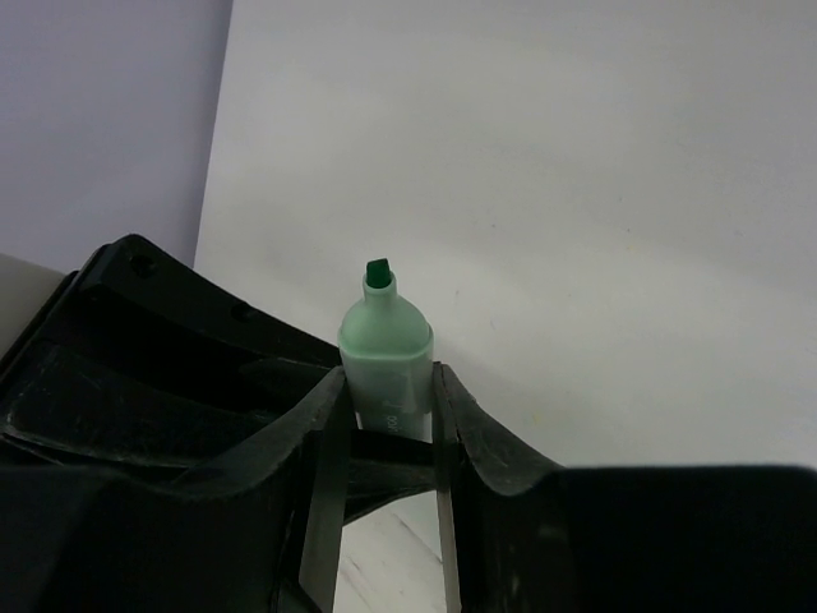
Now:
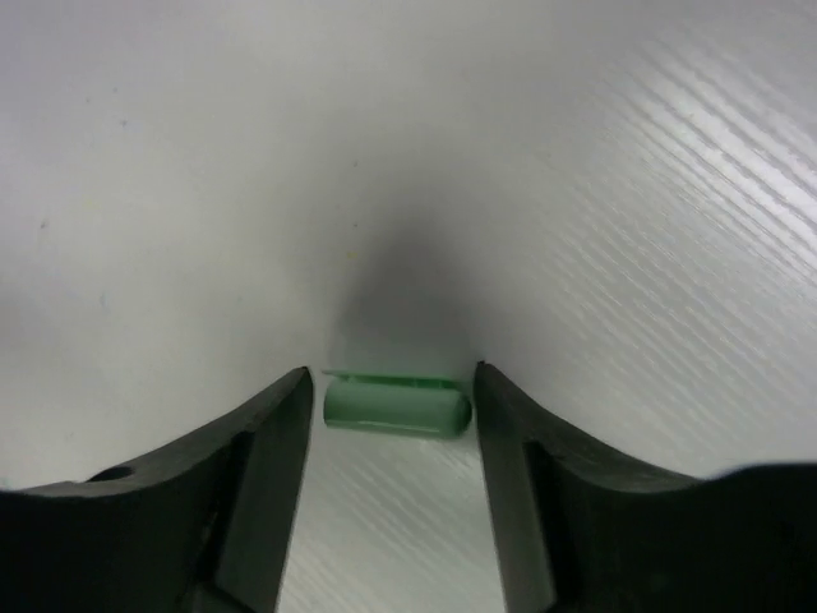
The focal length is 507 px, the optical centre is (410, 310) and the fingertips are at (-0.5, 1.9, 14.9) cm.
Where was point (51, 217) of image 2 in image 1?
[461, 287]
